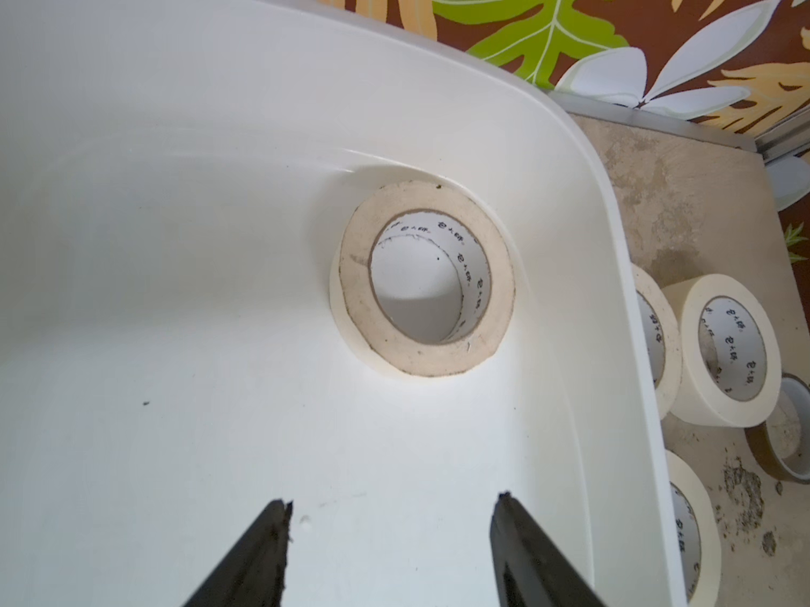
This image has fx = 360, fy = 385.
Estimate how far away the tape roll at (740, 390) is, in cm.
27.7
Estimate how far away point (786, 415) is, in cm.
35.3
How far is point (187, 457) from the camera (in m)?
0.19
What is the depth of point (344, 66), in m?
0.19
